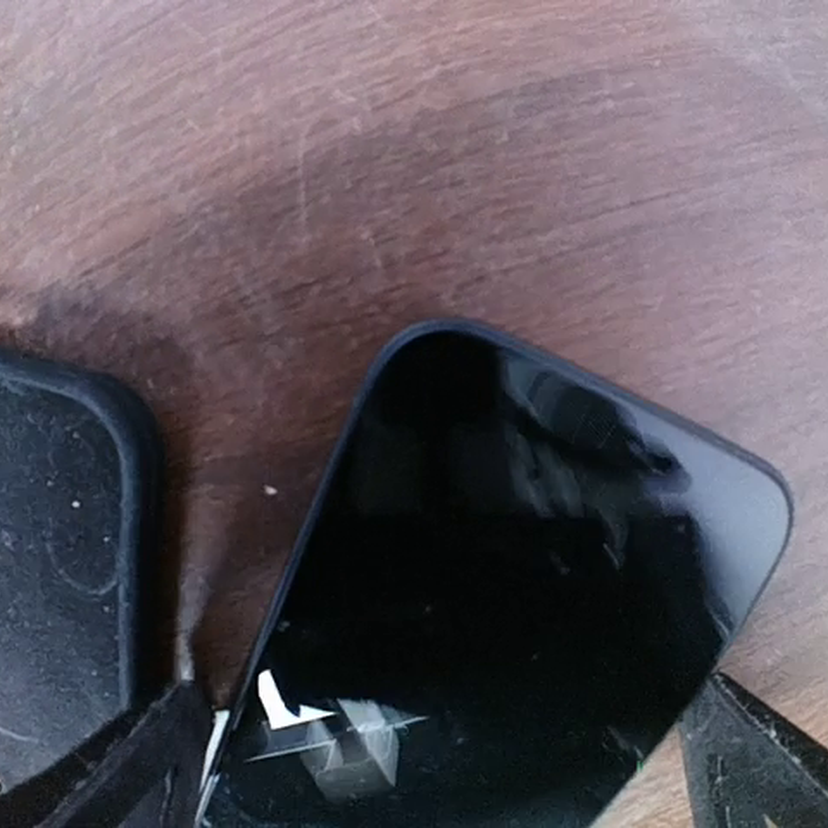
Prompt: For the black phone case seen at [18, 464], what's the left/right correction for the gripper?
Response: Left: 72 mm

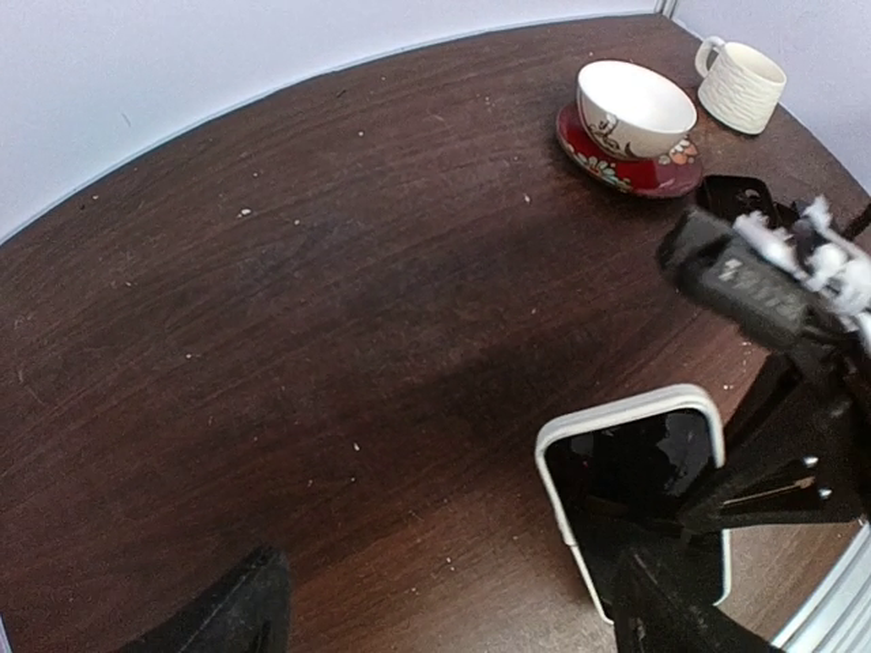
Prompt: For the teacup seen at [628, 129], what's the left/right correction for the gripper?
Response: Right: 150 mm

